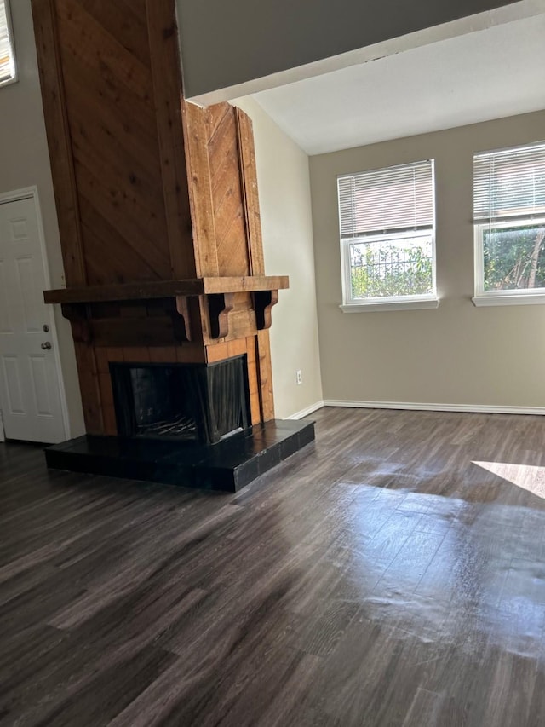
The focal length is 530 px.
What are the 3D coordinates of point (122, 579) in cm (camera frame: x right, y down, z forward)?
(-63, 90, 221)

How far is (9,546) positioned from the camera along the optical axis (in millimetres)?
2584

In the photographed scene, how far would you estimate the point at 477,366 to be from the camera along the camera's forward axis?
4.45 m

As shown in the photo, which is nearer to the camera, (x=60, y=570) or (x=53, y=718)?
(x=53, y=718)

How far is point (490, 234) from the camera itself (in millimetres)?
4277

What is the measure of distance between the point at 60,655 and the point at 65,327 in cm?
278

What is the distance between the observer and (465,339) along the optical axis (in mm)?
4453

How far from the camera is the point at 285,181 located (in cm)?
450

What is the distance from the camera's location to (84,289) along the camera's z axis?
347 cm

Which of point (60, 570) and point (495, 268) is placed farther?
point (495, 268)

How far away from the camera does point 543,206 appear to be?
13.3ft

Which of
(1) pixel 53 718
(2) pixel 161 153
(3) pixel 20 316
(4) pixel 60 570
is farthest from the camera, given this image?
(3) pixel 20 316

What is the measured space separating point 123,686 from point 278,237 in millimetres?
3483

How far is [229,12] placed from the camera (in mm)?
2676

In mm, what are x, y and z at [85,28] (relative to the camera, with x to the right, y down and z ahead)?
(-1199, -2147, 3375)

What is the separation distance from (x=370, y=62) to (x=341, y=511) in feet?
9.73

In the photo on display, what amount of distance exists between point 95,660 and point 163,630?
0.24 metres

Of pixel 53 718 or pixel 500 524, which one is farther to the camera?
pixel 500 524

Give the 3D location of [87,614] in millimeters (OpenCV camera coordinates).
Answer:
(-698, 946, 1981)

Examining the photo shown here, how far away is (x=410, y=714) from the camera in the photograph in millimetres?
1417

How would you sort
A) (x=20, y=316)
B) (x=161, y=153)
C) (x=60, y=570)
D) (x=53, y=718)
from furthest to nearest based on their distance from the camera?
(x=20, y=316) → (x=161, y=153) → (x=60, y=570) → (x=53, y=718)

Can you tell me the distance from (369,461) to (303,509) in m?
0.85

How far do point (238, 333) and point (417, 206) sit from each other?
2004 millimetres
